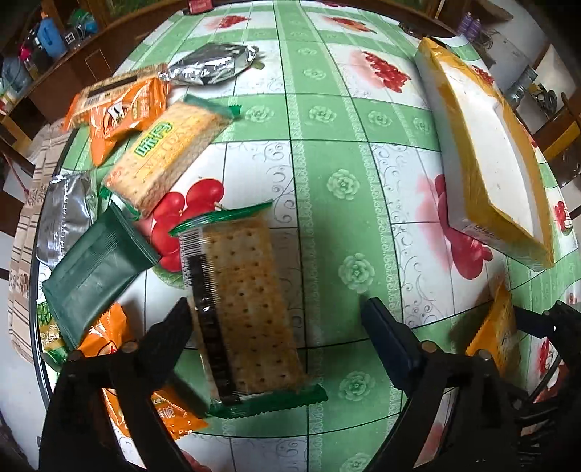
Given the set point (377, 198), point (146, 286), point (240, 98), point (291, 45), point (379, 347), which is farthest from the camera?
point (291, 45)

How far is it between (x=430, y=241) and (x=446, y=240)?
1.7 cm

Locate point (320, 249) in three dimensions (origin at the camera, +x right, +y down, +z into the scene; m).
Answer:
(0.023, 0.006, 0.124)

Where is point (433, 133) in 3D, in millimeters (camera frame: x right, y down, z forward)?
(146, -101, 159)

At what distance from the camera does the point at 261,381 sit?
0.086m

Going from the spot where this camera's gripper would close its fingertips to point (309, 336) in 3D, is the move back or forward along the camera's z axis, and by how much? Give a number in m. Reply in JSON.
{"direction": "back", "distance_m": 0.020}

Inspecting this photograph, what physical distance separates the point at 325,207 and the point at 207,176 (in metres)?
0.078

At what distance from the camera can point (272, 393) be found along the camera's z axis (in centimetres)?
8.4

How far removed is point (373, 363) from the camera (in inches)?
4.14

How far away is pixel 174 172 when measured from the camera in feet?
0.424

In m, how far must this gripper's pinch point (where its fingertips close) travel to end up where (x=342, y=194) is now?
0.075

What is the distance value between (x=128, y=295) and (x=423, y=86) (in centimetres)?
35.7

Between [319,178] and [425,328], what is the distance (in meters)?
0.119

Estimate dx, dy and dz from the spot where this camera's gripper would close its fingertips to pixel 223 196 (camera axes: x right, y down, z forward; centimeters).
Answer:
(-3.4, -6.1, 0.2)

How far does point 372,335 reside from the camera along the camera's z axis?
0.094m

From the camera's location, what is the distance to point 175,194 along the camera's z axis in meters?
0.134

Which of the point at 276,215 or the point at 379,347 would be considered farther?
the point at 276,215

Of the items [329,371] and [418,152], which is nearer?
[329,371]

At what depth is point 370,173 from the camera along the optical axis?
14.1 cm

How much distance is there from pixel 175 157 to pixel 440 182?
196 millimetres

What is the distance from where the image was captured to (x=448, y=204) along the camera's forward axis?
133 mm

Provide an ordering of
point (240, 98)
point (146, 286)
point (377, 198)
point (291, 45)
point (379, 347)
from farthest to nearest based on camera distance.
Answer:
point (291, 45) > point (240, 98) > point (377, 198) > point (146, 286) > point (379, 347)

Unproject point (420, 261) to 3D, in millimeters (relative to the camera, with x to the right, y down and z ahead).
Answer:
(91, 15, 123)

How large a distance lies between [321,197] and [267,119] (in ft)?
0.251

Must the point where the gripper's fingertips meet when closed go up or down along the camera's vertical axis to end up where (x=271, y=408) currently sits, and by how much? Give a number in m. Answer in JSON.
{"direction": "down", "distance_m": 0.044}

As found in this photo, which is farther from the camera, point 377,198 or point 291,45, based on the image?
point 291,45

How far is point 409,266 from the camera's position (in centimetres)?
12.2
